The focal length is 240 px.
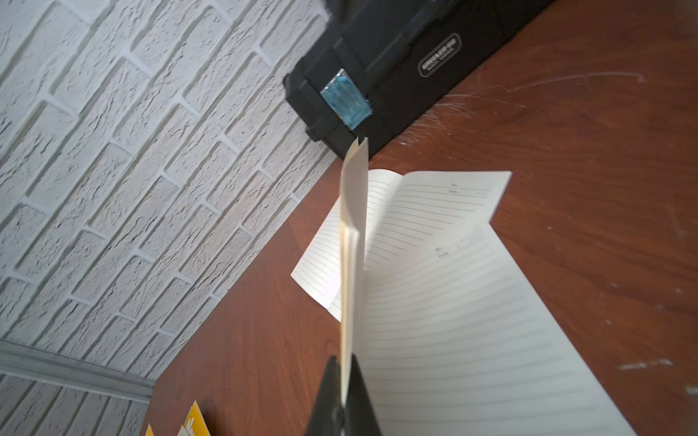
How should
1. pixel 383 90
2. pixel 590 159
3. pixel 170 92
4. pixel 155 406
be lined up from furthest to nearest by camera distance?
pixel 155 406
pixel 170 92
pixel 383 90
pixel 590 159

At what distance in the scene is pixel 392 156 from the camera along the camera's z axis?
40.1 centimetres

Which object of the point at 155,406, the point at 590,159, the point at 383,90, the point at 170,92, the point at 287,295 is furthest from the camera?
the point at 155,406

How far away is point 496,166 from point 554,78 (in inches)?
4.44

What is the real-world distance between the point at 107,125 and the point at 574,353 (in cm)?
68.9

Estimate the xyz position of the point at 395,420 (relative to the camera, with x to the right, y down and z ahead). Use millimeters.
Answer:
(40, 141, 188)

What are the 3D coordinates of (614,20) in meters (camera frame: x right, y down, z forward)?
(0.274, -0.194, 0.248)

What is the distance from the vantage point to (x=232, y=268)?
62.2 cm

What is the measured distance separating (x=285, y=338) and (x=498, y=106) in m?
0.39

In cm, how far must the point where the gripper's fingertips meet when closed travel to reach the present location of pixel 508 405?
12.5

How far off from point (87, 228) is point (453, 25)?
0.72 metres

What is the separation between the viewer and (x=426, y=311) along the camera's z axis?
0.714 ft

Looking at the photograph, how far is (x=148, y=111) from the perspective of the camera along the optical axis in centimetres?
46.3

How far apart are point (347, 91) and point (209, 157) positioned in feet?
1.12

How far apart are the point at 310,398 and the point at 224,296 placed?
0.43 metres

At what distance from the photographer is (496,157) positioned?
25.7 centimetres

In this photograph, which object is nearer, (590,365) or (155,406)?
(590,365)

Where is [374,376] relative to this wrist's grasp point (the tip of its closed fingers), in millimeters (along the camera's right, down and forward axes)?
(28, 77, 124)

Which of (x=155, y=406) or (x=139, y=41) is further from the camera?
(x=155, y=406)

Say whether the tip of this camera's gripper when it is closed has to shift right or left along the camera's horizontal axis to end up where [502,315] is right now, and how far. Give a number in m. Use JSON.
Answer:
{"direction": "right", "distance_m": 0.114}

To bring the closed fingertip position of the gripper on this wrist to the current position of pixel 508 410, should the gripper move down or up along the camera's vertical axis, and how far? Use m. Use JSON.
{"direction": "down", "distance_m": 0.054}

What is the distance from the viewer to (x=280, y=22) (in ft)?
1.58

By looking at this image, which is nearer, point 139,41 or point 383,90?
point 383,90

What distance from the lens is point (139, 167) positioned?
1.602 feet

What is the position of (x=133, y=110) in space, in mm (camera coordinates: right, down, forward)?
(-390, -200, 455)

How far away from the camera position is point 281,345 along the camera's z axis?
34.0cm

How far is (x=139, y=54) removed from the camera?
1.416 feet
